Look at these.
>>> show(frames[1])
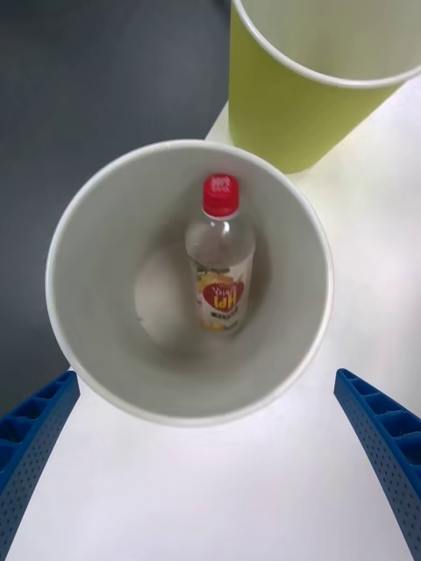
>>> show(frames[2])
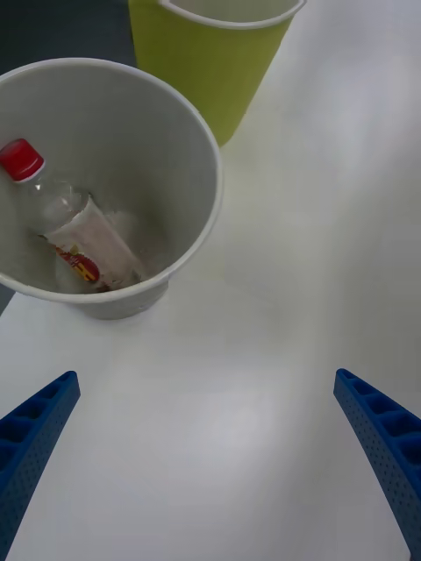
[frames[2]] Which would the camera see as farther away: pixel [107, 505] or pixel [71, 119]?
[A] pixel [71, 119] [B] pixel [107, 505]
B
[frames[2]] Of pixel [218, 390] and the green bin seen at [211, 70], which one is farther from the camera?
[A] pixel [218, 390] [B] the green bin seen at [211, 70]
A
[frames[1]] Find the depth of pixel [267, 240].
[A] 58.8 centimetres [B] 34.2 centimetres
B
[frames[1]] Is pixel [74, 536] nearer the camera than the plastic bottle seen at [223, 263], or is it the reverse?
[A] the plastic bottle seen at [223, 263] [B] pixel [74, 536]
A
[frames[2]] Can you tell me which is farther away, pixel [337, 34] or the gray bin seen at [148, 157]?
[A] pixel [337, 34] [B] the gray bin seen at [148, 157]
A
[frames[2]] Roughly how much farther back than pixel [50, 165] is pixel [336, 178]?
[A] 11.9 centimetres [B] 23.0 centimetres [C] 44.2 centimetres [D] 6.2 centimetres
B
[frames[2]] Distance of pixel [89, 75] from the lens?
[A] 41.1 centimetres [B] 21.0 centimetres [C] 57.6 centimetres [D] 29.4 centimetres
D
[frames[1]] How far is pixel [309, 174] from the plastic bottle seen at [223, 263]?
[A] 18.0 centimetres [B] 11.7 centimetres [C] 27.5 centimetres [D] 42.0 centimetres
C
